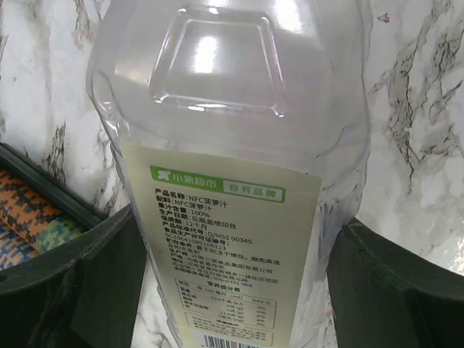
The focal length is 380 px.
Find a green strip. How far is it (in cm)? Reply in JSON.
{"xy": [168, 176], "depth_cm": 10.2}
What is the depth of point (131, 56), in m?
0.091
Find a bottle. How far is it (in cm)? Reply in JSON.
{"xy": [226, 90], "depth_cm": 8.7}
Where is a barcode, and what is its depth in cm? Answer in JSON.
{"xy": [224, 345], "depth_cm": 14.9}
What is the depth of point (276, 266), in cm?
11.7
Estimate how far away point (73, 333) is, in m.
0.080
